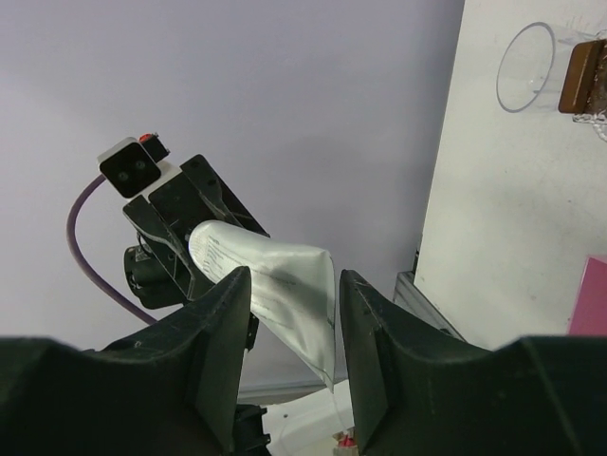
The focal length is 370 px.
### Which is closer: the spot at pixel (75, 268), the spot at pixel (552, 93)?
spot at pixel (552, 93)

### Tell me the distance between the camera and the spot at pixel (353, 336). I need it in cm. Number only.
10.9

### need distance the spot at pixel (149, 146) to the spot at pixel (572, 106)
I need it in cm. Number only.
38.2

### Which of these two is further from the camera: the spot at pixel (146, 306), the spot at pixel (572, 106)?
spot at pixel (146, 306)

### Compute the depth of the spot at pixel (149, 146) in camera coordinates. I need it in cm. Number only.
34.2

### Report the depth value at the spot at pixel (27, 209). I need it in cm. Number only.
65.6

